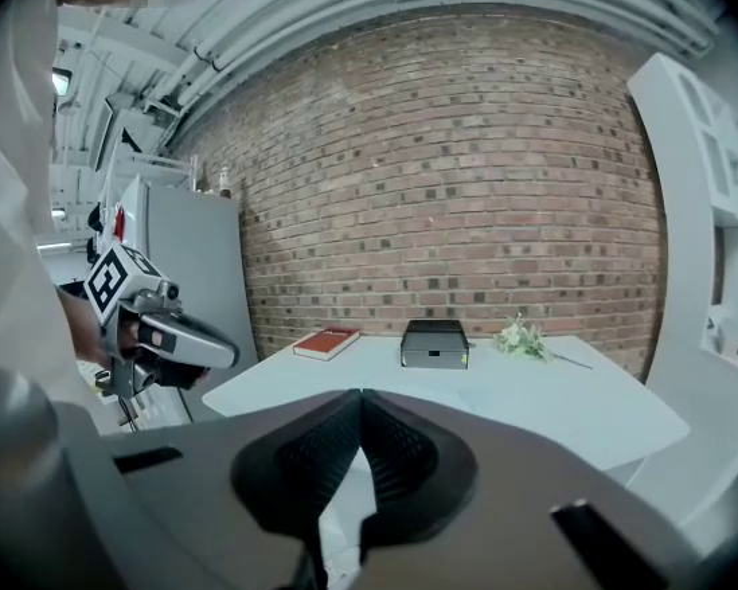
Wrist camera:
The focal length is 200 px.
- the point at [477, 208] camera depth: 68 cm.
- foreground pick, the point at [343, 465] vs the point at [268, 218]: The point at [343, 465].
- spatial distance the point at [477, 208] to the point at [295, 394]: 87 cm.
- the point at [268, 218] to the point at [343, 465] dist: 116 cm.
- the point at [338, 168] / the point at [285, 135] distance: 42 cm.
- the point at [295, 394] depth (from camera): 50 cm.
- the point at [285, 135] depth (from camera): 87 cm.
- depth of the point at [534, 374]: 46 cm.
